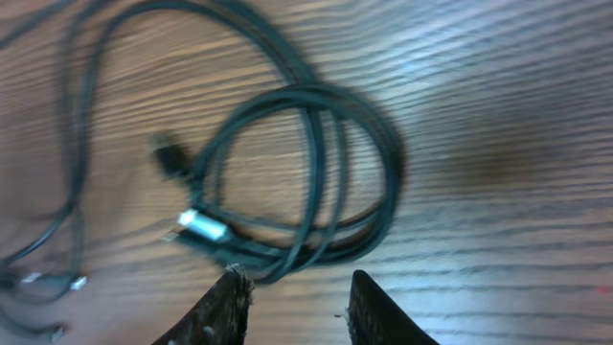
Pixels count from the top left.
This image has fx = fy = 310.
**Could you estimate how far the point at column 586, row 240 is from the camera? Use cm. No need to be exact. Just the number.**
11

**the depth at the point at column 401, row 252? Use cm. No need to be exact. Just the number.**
14

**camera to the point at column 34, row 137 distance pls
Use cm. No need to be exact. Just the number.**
24

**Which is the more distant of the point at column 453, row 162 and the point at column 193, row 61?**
point at column 193, row 61

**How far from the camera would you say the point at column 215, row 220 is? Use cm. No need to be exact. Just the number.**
18

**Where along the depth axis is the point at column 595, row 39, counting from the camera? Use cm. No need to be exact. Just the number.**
10

